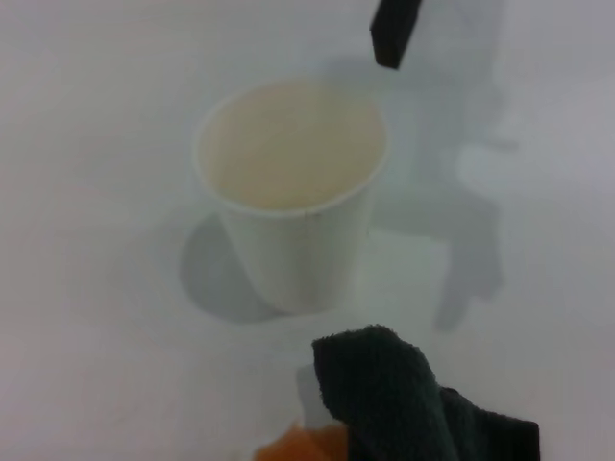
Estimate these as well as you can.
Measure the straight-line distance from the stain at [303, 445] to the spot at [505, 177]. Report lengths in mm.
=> 168 millimetres or so.
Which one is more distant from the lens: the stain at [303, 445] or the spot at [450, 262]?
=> The spot at [450, 262] is deeper.
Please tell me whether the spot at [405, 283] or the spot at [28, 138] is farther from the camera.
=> That's the spot at [28, 138].
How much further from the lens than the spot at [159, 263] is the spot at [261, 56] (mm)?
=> About 96 millimetres further away.
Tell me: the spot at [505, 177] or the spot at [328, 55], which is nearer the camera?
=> The spot at [505, 177] is closer.
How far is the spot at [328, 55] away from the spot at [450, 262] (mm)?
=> It's about 171 millimetres.
